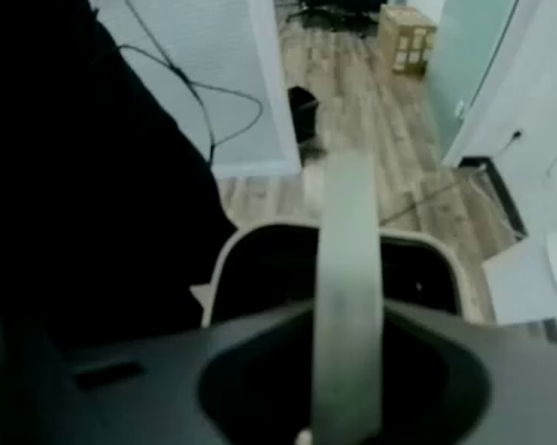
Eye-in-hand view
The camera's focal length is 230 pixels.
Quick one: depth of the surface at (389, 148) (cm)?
approx. 114.7 cm
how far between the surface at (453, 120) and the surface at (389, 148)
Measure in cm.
approx. 38.9 cm
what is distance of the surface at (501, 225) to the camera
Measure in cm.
approx. 79.2 cm
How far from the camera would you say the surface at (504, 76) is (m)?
approx. 0.482 m
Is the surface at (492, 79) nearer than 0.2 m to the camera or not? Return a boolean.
false
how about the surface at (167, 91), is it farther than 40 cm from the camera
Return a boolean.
true
